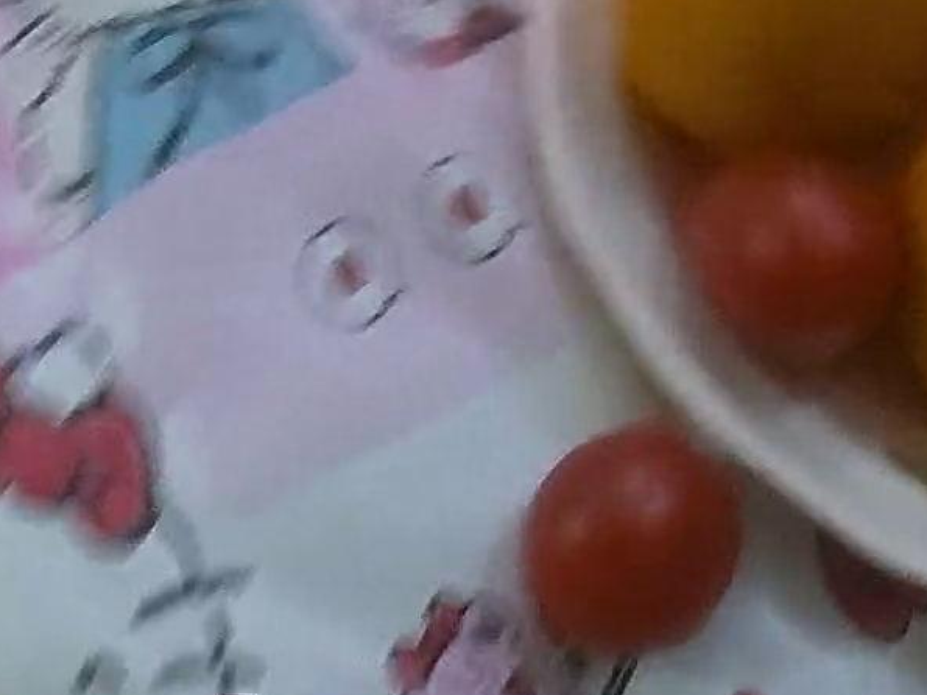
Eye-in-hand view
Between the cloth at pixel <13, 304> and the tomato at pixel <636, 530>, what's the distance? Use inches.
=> 4.4
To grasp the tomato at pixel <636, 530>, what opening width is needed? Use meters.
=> 0.031
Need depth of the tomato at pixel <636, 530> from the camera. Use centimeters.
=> 12.8
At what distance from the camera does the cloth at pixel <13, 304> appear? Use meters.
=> 0.146
